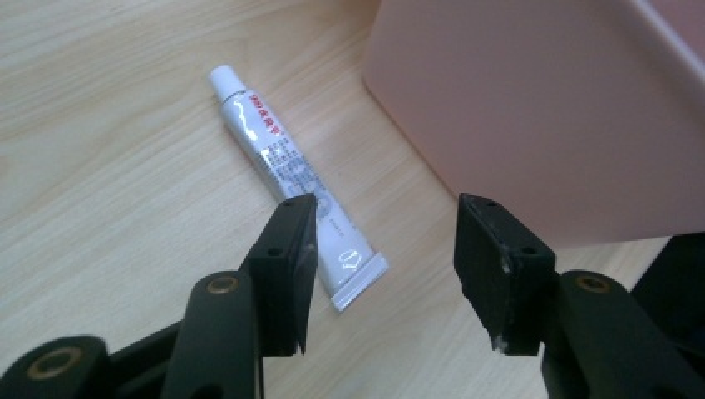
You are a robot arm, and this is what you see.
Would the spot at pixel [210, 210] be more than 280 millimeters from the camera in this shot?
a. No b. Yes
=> a. No
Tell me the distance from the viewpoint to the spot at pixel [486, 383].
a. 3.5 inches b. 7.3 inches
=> b. 7.3 inches
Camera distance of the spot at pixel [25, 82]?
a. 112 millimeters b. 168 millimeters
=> b. 168 millimeters
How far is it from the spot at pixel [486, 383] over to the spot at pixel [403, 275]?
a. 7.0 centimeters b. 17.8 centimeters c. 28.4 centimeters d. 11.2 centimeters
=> a. 7.0 centimeters
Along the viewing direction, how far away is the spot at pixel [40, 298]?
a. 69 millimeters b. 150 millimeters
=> b. 150 millimeters
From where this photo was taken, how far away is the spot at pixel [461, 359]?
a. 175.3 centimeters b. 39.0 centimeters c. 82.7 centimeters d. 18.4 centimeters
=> d. 18.4 centimeters
